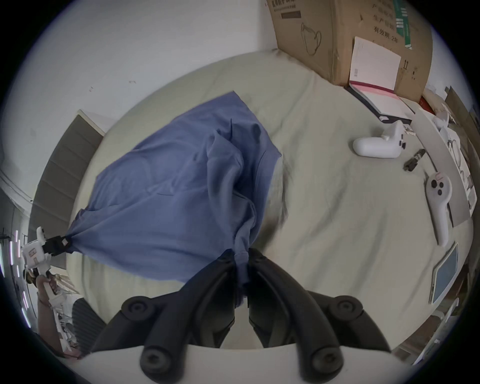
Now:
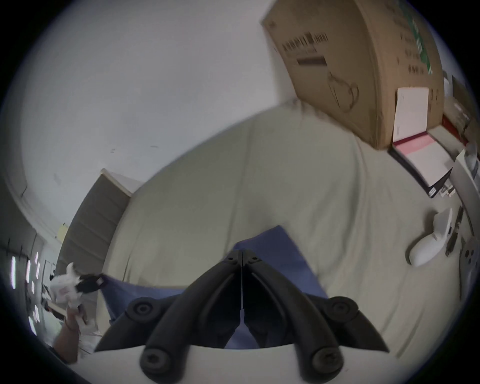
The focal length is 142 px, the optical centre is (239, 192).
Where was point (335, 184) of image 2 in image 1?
[281, 92]
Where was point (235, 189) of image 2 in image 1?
[196, 99]
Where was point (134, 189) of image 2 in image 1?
[107, 128]
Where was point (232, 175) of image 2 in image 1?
[197, 91]
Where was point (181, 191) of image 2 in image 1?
[151, 111]
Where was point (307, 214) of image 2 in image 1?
[250, 107]
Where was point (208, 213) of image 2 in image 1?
[169, 117]
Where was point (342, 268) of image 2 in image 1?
[275, 140]
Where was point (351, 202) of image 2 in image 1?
[292, 102]
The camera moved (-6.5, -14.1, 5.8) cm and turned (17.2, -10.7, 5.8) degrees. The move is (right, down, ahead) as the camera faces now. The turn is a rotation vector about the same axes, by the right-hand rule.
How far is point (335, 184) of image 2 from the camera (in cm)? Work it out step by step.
In image 1: (281, 92)
Lens distortion: too large to triangulate
Estimated depth: about 25.0 cm
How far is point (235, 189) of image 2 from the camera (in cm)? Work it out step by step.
In image 1: (196, 99)
Lens distortion: too large to triangulate
Estimated depth: about 38.6 cm
